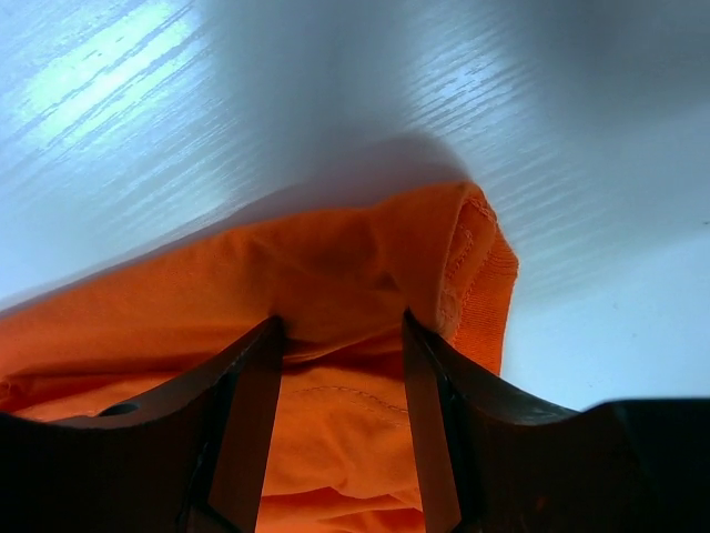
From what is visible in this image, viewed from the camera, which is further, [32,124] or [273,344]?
[273,344]

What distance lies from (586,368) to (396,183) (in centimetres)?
12.7

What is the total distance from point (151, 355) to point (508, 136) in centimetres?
12.9

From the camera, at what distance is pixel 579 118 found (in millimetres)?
116

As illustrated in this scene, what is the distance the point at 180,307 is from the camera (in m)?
0.134

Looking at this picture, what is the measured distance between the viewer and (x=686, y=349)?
185mm

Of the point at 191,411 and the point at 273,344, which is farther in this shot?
the point at 273,344

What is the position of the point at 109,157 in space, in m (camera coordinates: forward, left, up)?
(0.112, 0.064, 0.029)

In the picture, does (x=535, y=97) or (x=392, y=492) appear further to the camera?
(x=392, y=492)

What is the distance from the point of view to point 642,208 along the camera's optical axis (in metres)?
0.136

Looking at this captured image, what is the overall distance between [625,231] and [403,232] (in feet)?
0.254

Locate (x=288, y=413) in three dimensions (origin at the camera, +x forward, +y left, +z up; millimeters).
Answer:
(158, 25, -52)

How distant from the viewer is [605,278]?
0.154 meters

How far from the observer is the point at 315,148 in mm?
115

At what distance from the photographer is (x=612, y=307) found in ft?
0.538

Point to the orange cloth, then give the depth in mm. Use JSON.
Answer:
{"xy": [333, 267], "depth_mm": 130}

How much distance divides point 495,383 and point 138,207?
103 millimetres

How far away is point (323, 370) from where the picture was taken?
0.147 metres
